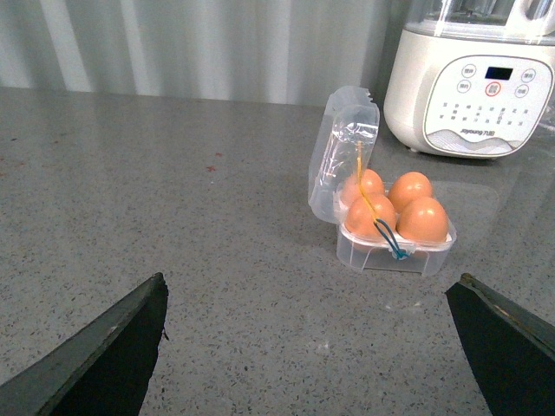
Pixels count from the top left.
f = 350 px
Operator: Say the depth of point 231,107.
Robot: 71.7cm
Operator: Along the viewing direction, how far away is point 545,173?
Robot: 49.3cm
Operator: What's the z-distance of point 245,41 from the camera?
Robot: 69.0cm
Operator: What's the as-the-crow-flies distance from point 231,107 to point 543,343?
Robot: 70.7cm
